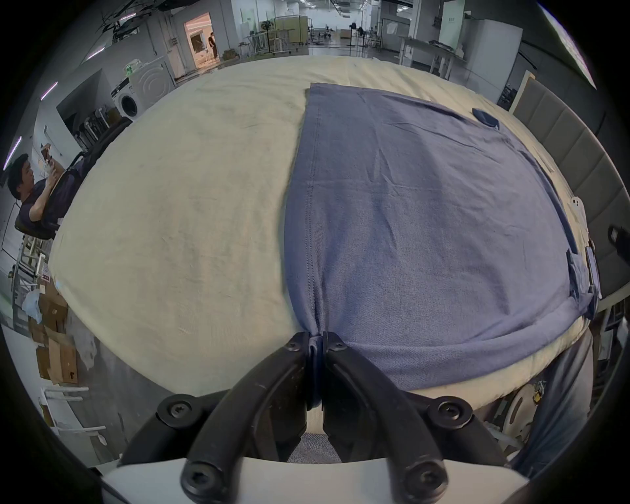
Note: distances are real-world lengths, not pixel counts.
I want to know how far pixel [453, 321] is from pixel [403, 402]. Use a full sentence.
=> The direct distance between pixel [453, 321] and pixel [403, 402] works out to 4.5 inches.
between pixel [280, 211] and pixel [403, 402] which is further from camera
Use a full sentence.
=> Of pixel [280, 211] and pixel [403, 402], the one farther from the camera is pixel [280, 211].
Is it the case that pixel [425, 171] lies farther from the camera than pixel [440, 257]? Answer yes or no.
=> yes
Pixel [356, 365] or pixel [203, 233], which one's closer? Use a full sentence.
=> Out of pixel [203, 233] and pixel [356, 365], closest to the camera is pixel [356, 365].
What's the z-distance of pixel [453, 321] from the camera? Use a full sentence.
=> From where the picture was taken, pixel [453, 321] is about 4.8 inches away.
